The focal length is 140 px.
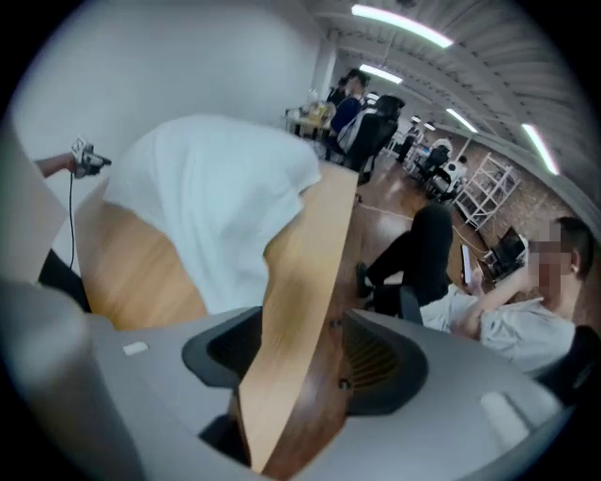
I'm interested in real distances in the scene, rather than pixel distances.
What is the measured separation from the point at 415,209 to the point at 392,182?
800mm

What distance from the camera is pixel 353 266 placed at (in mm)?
1235

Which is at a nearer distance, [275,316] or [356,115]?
[275,316]

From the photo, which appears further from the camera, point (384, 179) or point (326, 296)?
point (384, 179)

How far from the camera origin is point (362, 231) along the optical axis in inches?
59.35

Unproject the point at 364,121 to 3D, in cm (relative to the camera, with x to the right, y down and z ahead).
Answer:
(50.6, -94.4, 87.5)

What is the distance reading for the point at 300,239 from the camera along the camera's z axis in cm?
29.4

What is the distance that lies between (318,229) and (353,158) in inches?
46.85

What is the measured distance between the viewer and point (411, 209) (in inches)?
80.65

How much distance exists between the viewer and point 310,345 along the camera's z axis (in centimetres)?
18.2

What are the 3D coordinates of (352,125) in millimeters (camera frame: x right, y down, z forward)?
(443, -993, 986)

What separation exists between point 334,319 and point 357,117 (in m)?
1.630

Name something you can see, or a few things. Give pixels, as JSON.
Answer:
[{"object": "cloth", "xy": [217, 189]}]

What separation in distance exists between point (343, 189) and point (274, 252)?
1.059 ft

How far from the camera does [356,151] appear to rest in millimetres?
1104

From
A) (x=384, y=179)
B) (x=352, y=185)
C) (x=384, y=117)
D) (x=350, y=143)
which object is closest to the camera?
(x=352, y=185)

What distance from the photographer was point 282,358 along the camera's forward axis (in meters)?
0.165

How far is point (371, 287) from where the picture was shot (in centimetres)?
102.3
